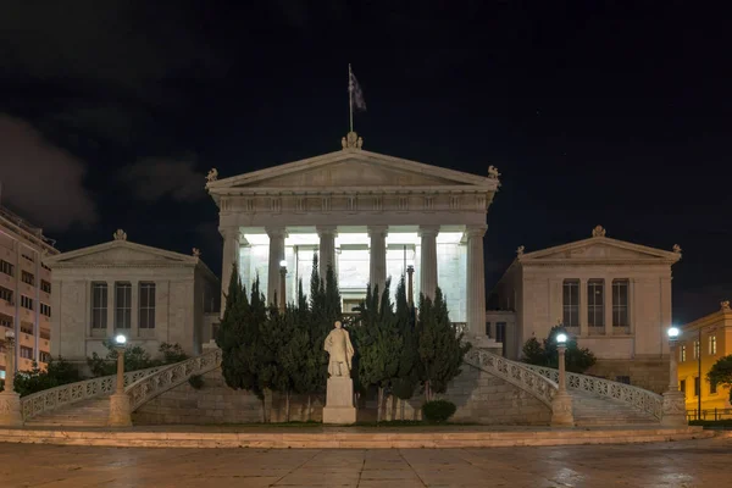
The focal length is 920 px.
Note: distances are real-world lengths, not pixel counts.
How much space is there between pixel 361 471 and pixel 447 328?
26.0 metres

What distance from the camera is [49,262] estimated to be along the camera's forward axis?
218 feet

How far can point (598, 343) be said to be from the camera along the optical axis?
64875mm

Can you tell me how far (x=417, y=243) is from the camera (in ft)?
222

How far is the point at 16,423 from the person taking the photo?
120 feet

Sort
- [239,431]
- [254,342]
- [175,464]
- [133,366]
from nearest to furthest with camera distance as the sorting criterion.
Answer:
[175,464] < [239,431] < [254,342] < [133,366]

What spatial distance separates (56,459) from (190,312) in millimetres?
45414

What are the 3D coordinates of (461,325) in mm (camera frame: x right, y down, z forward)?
(6144, 5205, 59094)

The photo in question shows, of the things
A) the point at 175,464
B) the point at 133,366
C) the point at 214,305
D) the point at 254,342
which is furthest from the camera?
the point at 214,305

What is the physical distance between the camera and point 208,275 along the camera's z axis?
233 feet

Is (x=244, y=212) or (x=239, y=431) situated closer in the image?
(x=239, y=431)

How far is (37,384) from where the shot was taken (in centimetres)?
4962

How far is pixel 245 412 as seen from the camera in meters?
48.4

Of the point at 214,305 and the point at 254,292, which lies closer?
the point at 254,292

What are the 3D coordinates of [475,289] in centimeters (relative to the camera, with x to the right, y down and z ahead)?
(727, 305, 6131)

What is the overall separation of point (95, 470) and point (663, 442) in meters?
17.3

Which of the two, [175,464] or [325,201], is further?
[325,201]

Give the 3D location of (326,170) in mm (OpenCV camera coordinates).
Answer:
(-2686, -5001, 62406)

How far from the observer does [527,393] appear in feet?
148

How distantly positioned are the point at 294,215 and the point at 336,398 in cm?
2934

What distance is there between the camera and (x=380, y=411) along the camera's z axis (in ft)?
149

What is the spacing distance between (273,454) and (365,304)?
21.4 m

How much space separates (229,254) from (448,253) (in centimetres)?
1648
